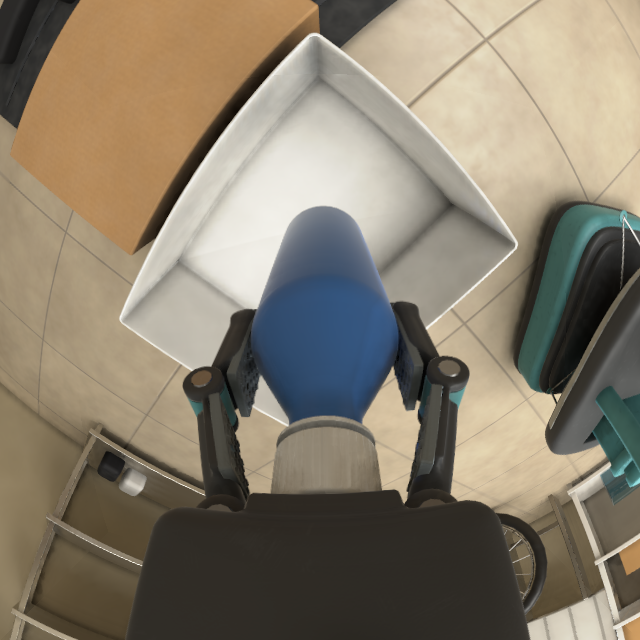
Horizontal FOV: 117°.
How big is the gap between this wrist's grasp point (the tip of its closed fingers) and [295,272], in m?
0.04

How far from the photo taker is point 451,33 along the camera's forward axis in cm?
38.7

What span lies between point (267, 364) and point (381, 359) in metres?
0.04

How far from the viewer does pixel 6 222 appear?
57.0 centimetres

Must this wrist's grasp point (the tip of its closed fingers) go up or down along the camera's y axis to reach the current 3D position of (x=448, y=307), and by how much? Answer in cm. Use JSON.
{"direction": "up", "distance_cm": 2.8}

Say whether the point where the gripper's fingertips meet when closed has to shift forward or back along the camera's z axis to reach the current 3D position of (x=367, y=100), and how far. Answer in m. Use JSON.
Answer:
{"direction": "forward", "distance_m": 0.238}

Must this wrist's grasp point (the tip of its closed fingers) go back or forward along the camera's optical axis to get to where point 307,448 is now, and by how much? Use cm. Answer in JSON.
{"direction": "back", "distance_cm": 6.7}

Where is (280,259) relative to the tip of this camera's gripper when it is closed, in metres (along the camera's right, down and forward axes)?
(-0.021, -0.039, 0.010)

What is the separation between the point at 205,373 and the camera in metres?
0.10

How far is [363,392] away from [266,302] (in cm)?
4.8

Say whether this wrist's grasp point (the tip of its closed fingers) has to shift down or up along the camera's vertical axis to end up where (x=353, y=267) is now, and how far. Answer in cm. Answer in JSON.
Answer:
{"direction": "up", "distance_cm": 3.0}

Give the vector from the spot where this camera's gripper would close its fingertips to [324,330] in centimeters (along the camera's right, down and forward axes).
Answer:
(-0.1, -0.7, -3.9)

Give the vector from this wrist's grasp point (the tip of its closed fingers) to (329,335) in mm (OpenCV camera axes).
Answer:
(1, -5, -40)

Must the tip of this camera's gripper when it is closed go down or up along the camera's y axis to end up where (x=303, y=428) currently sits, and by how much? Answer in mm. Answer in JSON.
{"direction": "down", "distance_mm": 18}

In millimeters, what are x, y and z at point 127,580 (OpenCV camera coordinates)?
(-867, 1174, 869)

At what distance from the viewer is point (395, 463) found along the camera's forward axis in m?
1.09

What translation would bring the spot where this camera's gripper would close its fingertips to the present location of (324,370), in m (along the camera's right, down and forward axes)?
(-0.001, 0.005, -0.045)

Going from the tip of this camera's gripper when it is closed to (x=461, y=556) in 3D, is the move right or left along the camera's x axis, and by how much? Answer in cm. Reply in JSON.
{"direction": "right", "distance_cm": 2.2}

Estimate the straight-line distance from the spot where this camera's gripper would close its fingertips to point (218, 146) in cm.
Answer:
30.4

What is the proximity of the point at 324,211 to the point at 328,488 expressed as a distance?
0.576 feet
